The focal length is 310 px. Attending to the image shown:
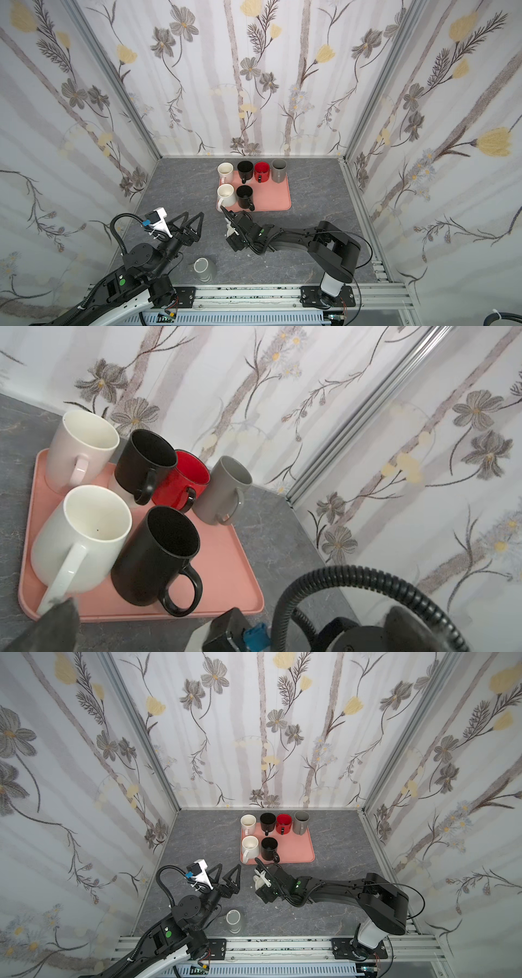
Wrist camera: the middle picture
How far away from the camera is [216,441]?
823 mm

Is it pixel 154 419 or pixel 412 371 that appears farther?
pixel 412 371

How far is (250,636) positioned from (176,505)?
14.26 inches

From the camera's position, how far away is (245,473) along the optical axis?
0.647 metres

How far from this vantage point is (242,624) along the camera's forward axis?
0.790 ft

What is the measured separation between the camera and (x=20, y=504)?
1.256 feet

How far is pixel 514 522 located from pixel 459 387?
323mm

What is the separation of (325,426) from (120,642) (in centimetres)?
79.2

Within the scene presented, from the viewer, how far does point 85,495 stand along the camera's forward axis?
1.178ft

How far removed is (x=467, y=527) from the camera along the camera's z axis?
2.508 ft

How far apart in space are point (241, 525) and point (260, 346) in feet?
1.299

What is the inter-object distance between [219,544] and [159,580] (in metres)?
0.221

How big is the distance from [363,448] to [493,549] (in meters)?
0.377

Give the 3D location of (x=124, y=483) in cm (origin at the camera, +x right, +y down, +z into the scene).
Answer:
(-22.3, -1.0, 48.1)

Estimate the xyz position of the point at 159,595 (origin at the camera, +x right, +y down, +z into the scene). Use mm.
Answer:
(-138, 130, 421)

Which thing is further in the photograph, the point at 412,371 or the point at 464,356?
the point at 412,371

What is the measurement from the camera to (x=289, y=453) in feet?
3.231

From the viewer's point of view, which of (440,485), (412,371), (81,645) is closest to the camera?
(81,645)

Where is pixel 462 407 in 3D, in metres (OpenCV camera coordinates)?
(0.497, -0.197, 0.807)

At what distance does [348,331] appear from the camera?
781 mm

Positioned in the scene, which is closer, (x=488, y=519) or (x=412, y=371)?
(x=488, y=519)

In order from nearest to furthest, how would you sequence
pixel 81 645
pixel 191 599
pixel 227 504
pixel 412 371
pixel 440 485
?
pixel 81 645
pixel 191 599
pixel 227 504
pixel 440 485
pixel 412 371

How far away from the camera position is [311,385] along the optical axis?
0.846 meters
